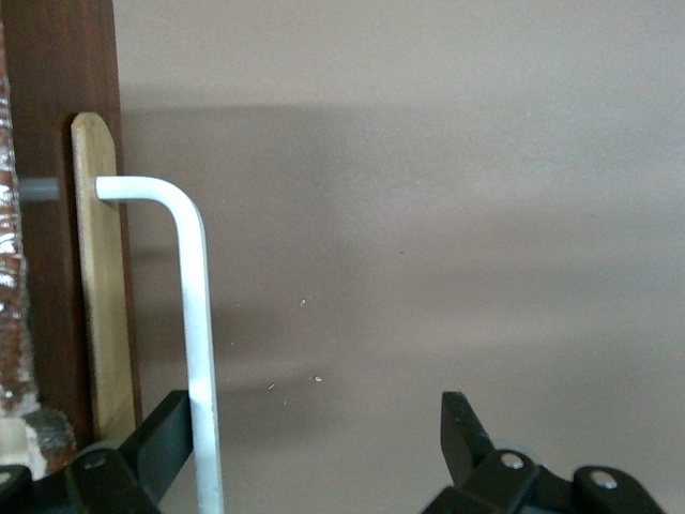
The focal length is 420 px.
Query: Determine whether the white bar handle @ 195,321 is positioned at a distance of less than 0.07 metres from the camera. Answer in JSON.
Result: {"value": false}
